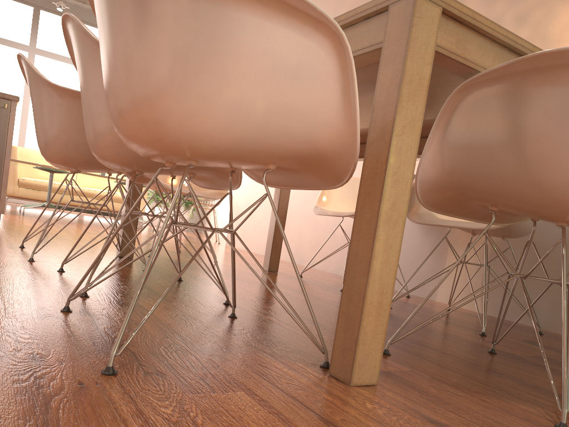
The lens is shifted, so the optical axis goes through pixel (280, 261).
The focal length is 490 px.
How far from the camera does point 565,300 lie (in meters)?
1.04

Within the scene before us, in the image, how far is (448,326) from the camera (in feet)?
6.64

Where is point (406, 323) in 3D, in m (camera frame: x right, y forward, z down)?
(0.34, 1.33, 0.17)

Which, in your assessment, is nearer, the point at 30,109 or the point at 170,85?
the point at 170,85

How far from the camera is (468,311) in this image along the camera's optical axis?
2.72 metres

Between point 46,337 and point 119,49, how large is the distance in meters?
0.60

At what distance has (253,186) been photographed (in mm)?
5140

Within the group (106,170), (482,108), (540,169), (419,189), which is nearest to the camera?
(540,169)

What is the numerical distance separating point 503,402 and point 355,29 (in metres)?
0.89

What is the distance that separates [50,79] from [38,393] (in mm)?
8530

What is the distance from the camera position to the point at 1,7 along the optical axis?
7.45 m

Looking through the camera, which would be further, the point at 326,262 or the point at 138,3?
the point at 326,262

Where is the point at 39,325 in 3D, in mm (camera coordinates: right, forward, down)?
(-538, 1094, 144)

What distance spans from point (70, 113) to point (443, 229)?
2.13 metres

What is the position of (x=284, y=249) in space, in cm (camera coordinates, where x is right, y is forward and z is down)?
(3, 451, -11)

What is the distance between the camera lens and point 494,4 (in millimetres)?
2831

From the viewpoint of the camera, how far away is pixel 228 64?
35.2 inches

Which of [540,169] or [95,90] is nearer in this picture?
[540,169]

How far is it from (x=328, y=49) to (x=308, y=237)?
10.7 ft

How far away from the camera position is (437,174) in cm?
125

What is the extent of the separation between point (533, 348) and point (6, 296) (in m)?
1.75

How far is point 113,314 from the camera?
131cm

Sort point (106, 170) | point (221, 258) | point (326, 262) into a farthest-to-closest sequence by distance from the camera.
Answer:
1. point (326, 262)
2. point (221, 258)
3. point (106, 170)
